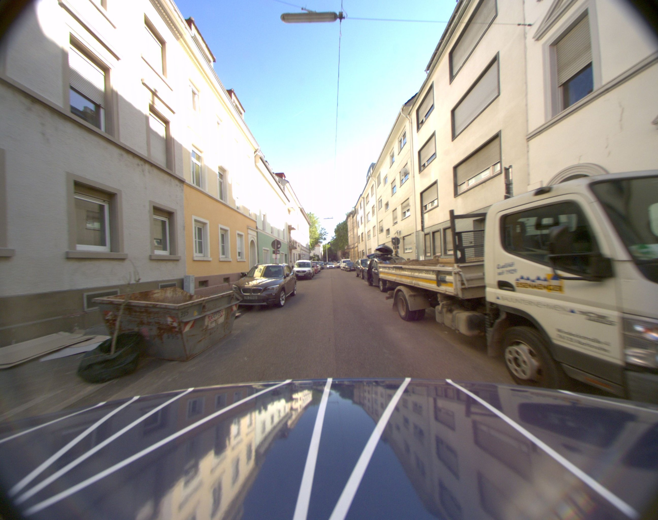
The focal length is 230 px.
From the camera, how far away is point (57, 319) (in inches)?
191

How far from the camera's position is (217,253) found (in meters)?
11.9

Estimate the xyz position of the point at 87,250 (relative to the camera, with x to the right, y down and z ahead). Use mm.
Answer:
(-6451, -324, 6139)

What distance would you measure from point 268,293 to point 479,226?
240 inches

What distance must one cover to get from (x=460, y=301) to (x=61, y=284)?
25.9ft

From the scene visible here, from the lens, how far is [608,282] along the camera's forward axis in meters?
1.66

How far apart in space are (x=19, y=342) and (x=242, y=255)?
450 inches

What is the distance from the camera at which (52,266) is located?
485 centimetres

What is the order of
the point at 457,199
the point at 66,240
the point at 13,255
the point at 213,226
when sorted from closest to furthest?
the point at 13,255, the point at 66,240, the point at 457,199, the point at 213,226

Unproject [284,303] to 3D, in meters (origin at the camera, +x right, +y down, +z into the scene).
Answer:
(-1.67, 1.46, 8.36)

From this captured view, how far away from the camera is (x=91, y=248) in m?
6.28

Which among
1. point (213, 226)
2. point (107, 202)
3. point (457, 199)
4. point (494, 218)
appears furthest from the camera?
point (213, 226)

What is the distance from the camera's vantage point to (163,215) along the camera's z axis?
835cm

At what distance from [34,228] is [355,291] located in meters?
10.8

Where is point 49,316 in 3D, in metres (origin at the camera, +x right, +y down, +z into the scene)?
(-5.74, 1.09, 4.72)

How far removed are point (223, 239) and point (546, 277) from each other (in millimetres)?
13690

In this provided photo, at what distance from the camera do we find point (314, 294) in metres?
11.6

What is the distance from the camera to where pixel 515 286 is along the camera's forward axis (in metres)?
2.46

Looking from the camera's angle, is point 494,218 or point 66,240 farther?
point 66,240

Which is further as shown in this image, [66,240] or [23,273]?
[66,240]

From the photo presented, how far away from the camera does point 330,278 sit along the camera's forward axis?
21.7 metres

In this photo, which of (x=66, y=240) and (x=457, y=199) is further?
(x=457, y=199)

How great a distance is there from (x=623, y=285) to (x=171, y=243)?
1058 centimetres
